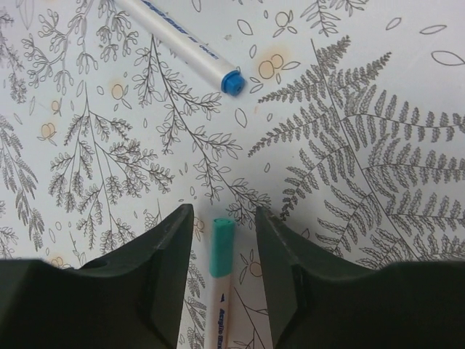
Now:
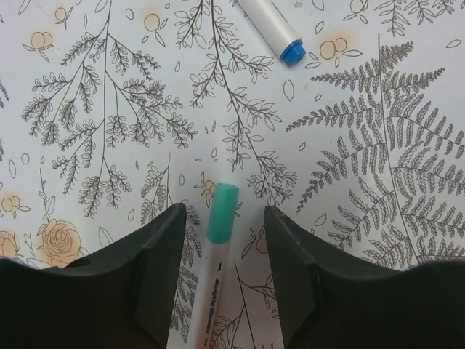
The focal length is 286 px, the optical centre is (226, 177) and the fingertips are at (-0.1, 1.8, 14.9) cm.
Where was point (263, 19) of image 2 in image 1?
[196, 63]
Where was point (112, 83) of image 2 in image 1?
[101, 151]
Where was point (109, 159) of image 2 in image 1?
[114, 214]
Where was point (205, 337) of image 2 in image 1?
out of view
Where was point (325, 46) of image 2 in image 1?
[263, 66]
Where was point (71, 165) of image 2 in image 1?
[89, 224]
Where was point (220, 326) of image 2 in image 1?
out of view
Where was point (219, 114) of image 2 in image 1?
[188, 155]
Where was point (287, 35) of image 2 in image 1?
[218, 71]
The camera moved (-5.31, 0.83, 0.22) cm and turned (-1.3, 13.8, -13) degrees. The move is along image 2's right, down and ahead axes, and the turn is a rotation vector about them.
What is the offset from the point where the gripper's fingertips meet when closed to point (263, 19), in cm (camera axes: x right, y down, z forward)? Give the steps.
Same point in image 1: (196, 63)
Lens distortion: small
Without the rotation = (196, 63) rotated by (1.3, -13.8, 13) degrees = (153, 38)
Disparity in x = 153 - 263 = -110 px
Pixels from centre = 153 - 226 = -73 px
Depth = (focal length * move right - pixels from centre * move ahead) / disparity = (286 * (-5.31) - (-73) * 0.22) / (-110) = (-1518.66 - (-16.06)) / (-110) = -1502.6 / (-110) = 13.7 cm
Right of the camera = (x - centre x) * depth / focal length = (263 - 226) * 13.7 / 286 = 1.8 cm
Down from the camera = (y - centre y) * depth / focal length = (19 - 177) * 13.7 / 286 = -7.6 cm
Offset = (right, down, depth) - fingertips = (1.8, -7.6, 13.7) - (-0.1, 1.8, 14.9) = (1.9, -9.4, -1.2) cm
Would closing now pinch that exact spot? no
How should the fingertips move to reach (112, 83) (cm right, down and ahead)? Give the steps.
Same point in image 1: (101, 151)
Lens distortion: small
Without the rotation = (101, 151) rotated by (1.3, -13.8, 13) degrees = (19, 100)
Disparity in x = 19 - 112 = -93 px
Pixels from centre = 19 - 226 = -207 px
Depth = (focal length * move right - pixels from centre * move ahead) / disparity = (286 * (-5.31) - (-207) * 0.22) / (-93) = (-1518.66 - (-45.54)) / (-93) = -1473.12 / (-93) = 15.8 cm
Right of the camera = (x - centre x) * depth / focal length = (112 - 226) * 15.8 / 286 = -6.3 cm
Down from the camera = (y - centre y) * depth / focal length = (83 - 177) * 15.8 / 286 = -5.2 cm
Offset = (right, down, depth) - fingertips = (-6.3, -5.2, 15.8) - (-0.1, 1.8, 14.9) = (-6.2, -7.0, 0.9) cm
Would closing now pinch that exact spot? no
